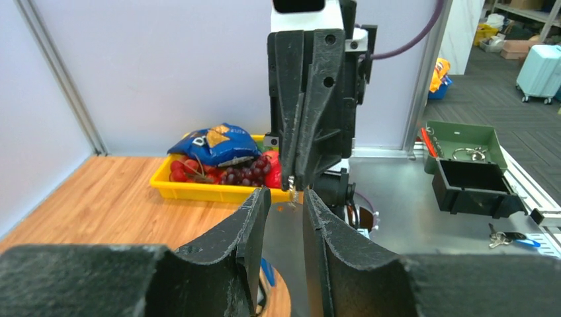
green box visible? Answer in JSON. Answer: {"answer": true}
